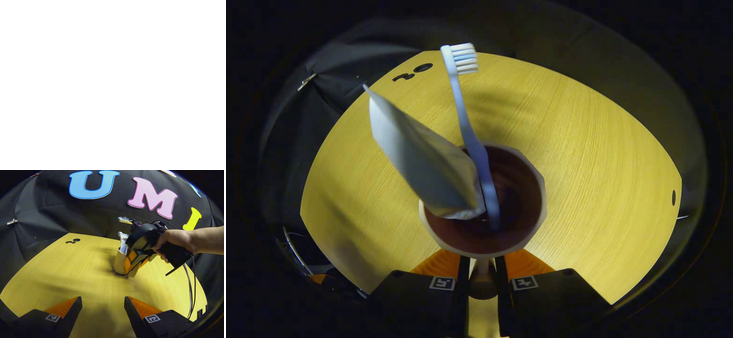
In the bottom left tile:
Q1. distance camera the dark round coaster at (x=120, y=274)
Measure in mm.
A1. roughly 340 millimeters

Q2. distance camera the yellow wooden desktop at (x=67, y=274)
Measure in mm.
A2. roughly 292 millimeters

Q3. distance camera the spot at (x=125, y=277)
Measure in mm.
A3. roughly 345 millimeters

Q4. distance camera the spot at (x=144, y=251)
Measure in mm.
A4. roughly 243 millimeters

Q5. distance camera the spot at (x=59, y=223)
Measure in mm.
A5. roughly 534 millimeters

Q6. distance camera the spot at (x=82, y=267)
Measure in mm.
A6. roughly 349 millimeters

